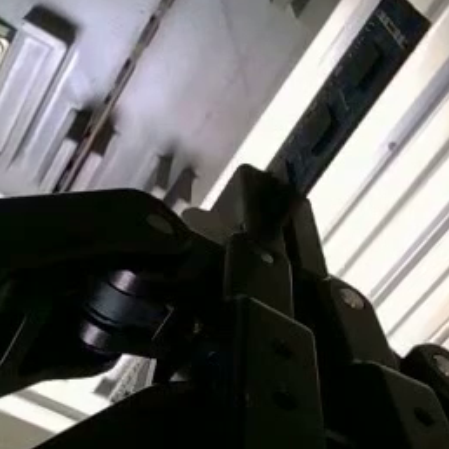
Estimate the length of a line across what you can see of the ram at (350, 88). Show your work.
Physical size ≈ 4.4 cm
Edge pixels: (285, 181), (411, 5)
Size in pixels = √((411 - 285)² + (181 - 5)²) = 216 px
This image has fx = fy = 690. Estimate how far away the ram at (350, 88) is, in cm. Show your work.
Depth = focal length × physical size / size in pixels = 690 × 4.4 / 216 = 14.1 cm
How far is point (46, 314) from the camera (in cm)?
9.8
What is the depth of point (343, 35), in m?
0.248
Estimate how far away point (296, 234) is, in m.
0.134
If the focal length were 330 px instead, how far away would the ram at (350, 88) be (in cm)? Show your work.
Depth = focal length × physical size / size in pixels = 330 × 4.4 / 216 = 6.7 cm
